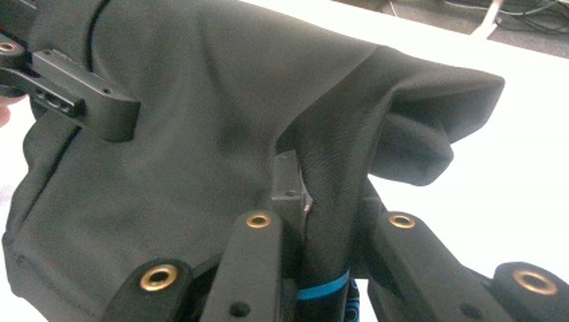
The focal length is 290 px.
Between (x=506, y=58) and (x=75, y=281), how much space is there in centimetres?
50.8

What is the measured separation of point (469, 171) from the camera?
256 mm

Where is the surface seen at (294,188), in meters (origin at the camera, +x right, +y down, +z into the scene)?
(0.003, 0.008, 0.084)

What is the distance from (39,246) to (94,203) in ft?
0.088

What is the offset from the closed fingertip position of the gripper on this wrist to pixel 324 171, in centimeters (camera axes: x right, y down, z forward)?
(0.4, -0.3, -2.1)

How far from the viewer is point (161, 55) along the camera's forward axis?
11.7 cm

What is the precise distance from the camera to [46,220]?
131 millimetres

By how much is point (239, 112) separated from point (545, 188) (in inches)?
10.42

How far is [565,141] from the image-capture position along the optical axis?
26.8 centimetres

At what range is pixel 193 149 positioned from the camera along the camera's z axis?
0.407ft

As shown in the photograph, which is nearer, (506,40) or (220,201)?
(220,201)

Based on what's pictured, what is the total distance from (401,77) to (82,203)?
145mm

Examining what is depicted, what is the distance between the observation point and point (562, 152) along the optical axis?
0.260 metres

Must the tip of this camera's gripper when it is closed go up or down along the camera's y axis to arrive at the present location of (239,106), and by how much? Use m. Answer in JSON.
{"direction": "up", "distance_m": 0.029}

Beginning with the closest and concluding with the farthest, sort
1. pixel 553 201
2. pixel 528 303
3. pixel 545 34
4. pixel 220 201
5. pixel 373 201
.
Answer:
pixel 528 303 → pixel 373 201 → pixel 220 201 → pixel 553 201 → pixel 545 34

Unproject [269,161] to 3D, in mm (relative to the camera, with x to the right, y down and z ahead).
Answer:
(-6, 0, 113)

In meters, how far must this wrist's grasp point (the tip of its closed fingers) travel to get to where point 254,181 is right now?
0.020

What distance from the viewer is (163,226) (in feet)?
0.377

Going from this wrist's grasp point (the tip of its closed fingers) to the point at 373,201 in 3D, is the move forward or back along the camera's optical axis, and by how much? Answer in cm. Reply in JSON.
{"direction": "back", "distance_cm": 2.9}

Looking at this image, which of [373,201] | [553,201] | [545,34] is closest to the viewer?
[373,201]

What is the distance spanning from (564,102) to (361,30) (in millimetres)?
277

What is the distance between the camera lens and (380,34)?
0.453 metres

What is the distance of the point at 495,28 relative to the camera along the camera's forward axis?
1.479 meters

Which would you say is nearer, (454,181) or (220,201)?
(220,201)

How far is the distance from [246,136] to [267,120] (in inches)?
0.47

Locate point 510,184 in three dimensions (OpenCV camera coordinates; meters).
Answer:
(0.191, 0.020, 0.244)

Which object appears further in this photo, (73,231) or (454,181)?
(454,181)
